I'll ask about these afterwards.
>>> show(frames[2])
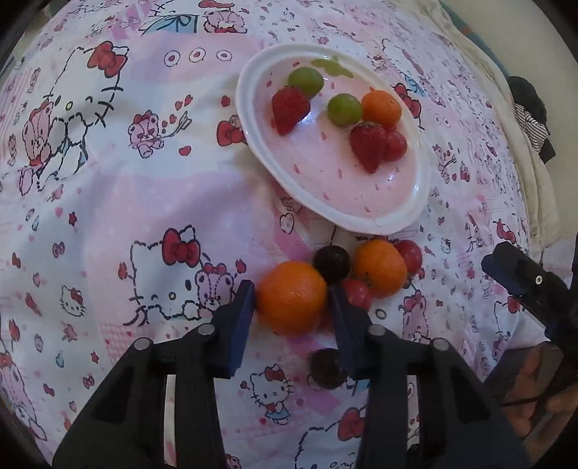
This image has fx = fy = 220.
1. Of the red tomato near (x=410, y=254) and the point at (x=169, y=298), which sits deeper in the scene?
red tomato near (x=410, y=254)
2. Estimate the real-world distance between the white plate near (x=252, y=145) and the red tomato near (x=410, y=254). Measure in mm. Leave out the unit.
143
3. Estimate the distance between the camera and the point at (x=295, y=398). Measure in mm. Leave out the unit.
102
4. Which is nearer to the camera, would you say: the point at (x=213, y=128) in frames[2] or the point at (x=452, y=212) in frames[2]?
point at (x=213, y=128) in frames[2]
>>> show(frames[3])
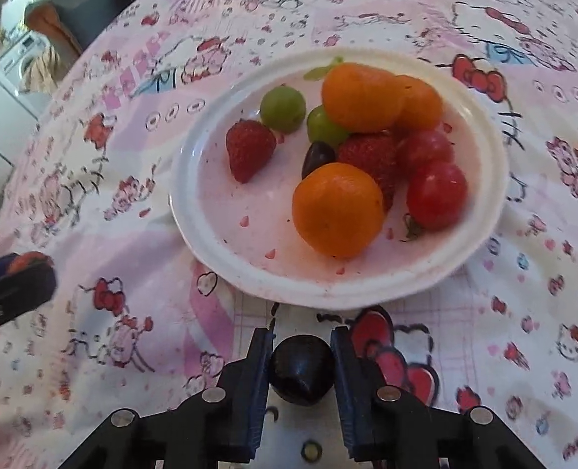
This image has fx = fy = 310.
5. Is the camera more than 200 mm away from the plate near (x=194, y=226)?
Nope
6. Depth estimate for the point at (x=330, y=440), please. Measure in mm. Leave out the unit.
100
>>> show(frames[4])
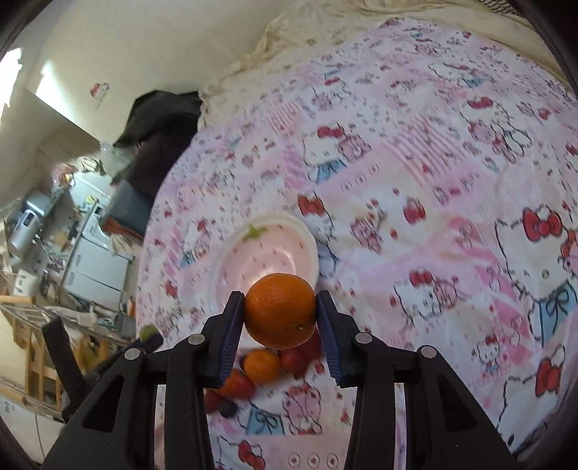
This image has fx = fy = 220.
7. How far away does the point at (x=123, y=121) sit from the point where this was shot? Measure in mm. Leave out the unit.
1178
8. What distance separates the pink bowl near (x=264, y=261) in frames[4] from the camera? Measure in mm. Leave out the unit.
337
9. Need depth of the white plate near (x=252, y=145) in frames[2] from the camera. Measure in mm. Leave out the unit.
122
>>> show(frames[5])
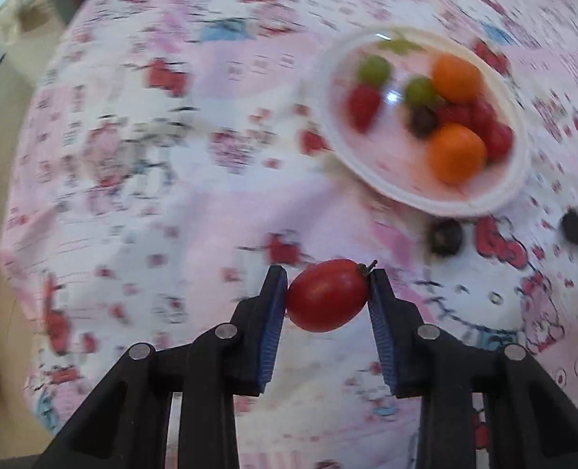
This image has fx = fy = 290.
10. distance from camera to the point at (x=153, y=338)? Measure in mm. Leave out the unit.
159
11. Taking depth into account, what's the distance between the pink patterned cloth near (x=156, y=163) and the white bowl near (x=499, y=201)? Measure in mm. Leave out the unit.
253
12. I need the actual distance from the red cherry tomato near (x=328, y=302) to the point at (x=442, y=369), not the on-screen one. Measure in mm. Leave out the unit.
54
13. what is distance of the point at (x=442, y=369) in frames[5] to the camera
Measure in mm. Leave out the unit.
61
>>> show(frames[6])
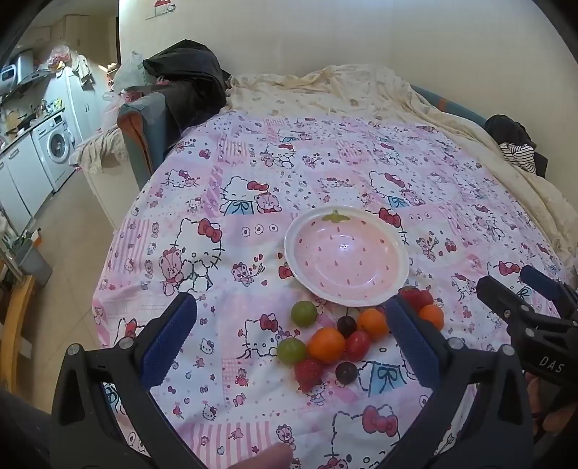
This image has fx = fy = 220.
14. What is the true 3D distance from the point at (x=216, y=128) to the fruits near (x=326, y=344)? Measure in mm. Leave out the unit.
580
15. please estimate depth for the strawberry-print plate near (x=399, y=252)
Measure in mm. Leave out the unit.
332
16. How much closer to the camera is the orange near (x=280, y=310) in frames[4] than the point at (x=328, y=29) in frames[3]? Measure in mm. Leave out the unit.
147
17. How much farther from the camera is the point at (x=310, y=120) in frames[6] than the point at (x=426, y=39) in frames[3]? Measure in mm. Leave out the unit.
594
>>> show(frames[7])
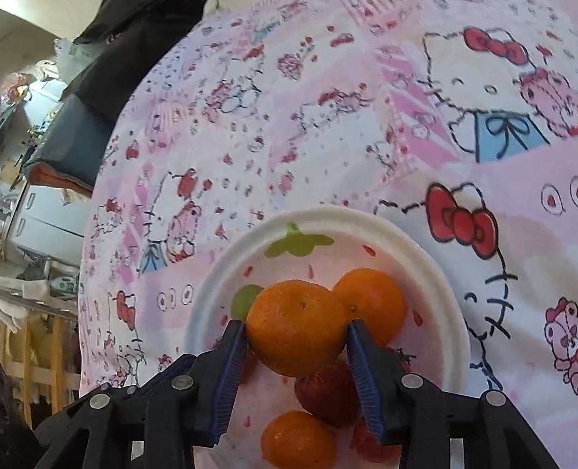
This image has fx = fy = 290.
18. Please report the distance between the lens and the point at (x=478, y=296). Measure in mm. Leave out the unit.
118
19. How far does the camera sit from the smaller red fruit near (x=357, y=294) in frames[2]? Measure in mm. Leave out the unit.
124
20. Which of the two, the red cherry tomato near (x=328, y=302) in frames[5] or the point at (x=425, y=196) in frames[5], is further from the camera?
point at (x=425, y=196) in frames[5]
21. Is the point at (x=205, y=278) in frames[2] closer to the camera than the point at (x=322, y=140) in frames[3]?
Yep
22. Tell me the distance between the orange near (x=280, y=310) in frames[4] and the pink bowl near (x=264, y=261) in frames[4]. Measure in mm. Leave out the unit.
239
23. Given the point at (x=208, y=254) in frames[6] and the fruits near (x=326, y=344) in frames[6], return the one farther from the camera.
point at (x=208, y=254) in frames[6]
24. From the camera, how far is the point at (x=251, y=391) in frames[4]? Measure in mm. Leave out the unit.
220
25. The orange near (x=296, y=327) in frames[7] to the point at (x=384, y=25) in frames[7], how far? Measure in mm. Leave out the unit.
283
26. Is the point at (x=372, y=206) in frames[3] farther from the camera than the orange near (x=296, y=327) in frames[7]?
Yep
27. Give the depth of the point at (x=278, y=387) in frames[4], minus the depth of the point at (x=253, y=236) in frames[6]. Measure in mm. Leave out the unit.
-134
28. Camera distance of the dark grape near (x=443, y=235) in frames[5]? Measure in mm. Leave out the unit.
177
